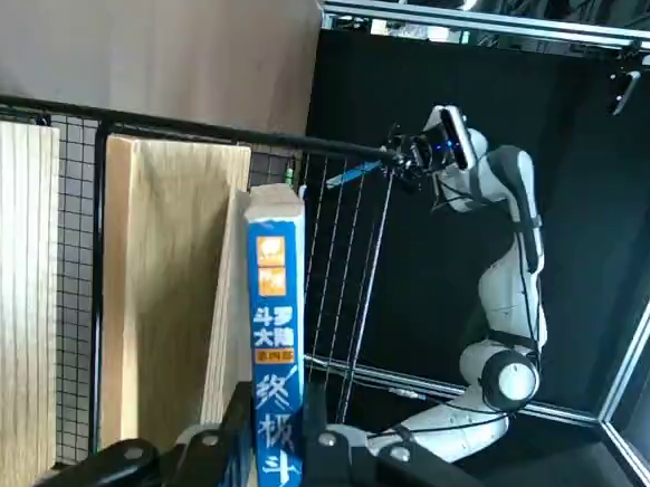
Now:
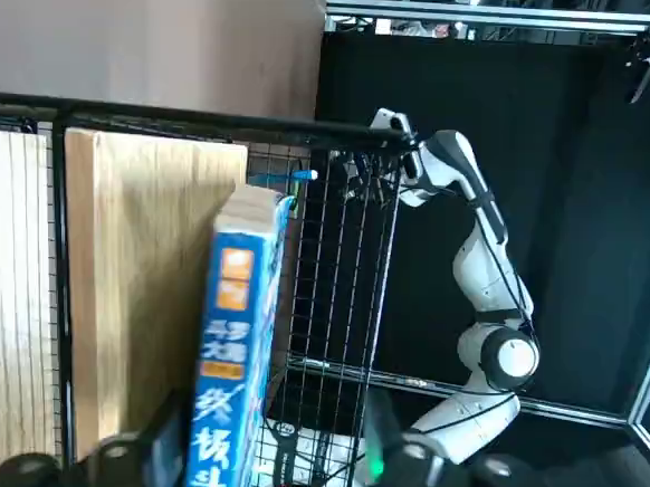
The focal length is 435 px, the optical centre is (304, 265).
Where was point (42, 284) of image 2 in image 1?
[51, 268]
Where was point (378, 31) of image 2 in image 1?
[373, 31]
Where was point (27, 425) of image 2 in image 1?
[32, 400]
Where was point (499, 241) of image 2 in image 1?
moved
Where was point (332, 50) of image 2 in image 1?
[328, 48]
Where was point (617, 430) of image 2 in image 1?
[587, 428]
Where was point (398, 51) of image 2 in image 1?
[393, 53]
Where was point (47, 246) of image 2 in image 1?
[56, 231]
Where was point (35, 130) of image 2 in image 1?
[49, 122]
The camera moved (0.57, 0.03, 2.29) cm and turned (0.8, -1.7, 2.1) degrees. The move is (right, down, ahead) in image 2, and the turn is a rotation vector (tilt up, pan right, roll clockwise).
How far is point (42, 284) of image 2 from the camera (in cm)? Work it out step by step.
Same point in image 1: (51, 268)
Lens distortion: small
Corrected for the turn = (51, 268) rotated by (-0.8, 1.7, -2.1) degrees = (68, 283)
Parallax in x = 68 - 42 = 26 px
Pixels from centre = 68 - 304 = -236 px
Depth = (focal length · move right - pixels from centre · move ahead) / parallax = (435 · 0.57 - (-236) · 2.29) / 26 = (247.95 - (-540.44)) / 26 = 788.39 / 26 = 30.3 cm
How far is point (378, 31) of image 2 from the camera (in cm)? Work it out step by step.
Same point in image 1: (373, 31)
Lens distortion: small
Corrected for the turn = (373, 31) rotated by (-0.8, 1.7, -2.1) degrees = (377, 35)
Parallax in y = 35 - 31 = 4 px, too small to triangulate
Depth ≈ 121.5 cm
